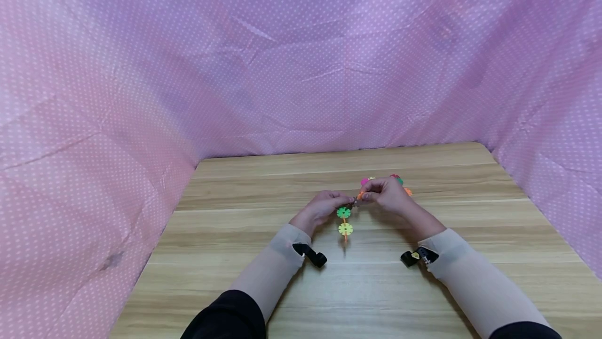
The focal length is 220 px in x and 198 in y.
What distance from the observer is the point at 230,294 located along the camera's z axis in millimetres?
413

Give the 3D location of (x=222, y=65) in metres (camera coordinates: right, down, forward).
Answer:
(-0.211, -0.302, 0.569)

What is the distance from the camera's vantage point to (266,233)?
23.15 inches

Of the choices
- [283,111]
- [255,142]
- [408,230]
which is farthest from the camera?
[255,142]

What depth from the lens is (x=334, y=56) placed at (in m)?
0.54

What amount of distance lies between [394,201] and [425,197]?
0.19m

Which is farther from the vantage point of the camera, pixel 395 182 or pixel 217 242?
pixel 217 242

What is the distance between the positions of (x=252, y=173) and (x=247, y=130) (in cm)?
16.2

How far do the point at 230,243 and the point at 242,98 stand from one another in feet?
1.50

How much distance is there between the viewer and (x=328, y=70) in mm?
563

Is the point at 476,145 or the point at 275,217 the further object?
the point at 476,145

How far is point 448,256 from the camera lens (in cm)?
40.8

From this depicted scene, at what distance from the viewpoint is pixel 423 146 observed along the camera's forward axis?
759mm

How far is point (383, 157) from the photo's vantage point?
2.415 feet

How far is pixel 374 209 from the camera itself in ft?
1.97

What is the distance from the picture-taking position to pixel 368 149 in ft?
2.55

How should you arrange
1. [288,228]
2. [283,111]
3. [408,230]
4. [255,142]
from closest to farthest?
[288,228] < [408,230] < [283,111] < [255,142]

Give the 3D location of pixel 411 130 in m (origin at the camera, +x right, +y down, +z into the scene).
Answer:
(0.338, -0.138, 0.688)

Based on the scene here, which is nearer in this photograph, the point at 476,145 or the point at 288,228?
the point at 288,228

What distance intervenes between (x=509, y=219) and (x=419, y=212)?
0.26 m

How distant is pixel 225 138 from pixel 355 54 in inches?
19.77

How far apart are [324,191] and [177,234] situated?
0.44m

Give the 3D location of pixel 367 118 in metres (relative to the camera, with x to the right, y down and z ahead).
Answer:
(0.189, -0.171, 0.651)
